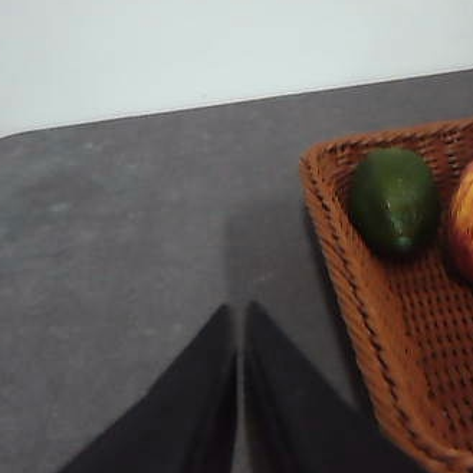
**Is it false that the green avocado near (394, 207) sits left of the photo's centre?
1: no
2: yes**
2

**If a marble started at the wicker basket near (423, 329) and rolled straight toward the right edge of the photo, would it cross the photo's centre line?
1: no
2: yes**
1

